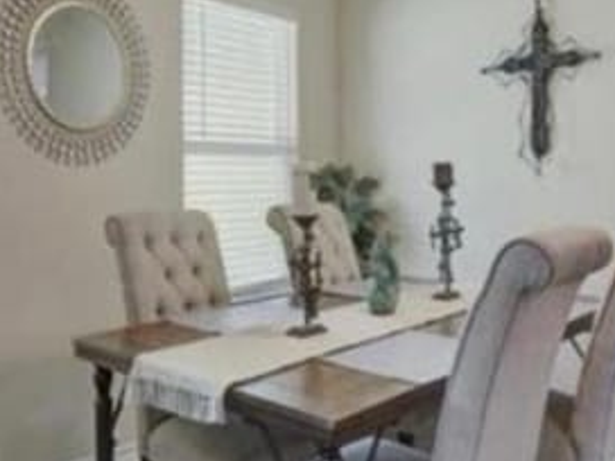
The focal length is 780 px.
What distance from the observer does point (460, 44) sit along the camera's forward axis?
12.4ft

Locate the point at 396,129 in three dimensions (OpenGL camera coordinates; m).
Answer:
(0.45, 0.52, -4.07)

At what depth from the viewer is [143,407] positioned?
2.13m

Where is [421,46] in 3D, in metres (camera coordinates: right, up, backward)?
(0.56, 0.93, -3.94)

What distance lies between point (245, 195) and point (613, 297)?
2.01 m

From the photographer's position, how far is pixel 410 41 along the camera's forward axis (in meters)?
3.99

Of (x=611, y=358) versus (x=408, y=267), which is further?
(x=408, y=267)

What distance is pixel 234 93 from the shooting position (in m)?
3.76

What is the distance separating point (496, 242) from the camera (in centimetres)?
372

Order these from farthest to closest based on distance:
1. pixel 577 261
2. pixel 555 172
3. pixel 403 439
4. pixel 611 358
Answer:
pixel 555 172 > pixel 403 439 > pixel 611 358 > pixel 577 261

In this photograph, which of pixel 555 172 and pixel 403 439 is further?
pixel 555 172

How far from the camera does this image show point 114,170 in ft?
10.2

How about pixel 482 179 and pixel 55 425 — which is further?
pixel 482 179

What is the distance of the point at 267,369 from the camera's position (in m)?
1.85

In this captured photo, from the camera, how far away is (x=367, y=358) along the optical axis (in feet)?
6.52

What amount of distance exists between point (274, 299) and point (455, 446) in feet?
3.89

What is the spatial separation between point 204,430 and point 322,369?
1.48 feet

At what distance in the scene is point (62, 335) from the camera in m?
2.95

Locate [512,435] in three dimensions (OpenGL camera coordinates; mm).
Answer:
(422, -426, -1748)

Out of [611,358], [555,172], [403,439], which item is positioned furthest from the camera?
[555,172]

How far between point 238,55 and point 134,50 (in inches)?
29.4

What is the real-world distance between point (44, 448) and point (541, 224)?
90.2 inches

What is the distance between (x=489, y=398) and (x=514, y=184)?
86.7 inches
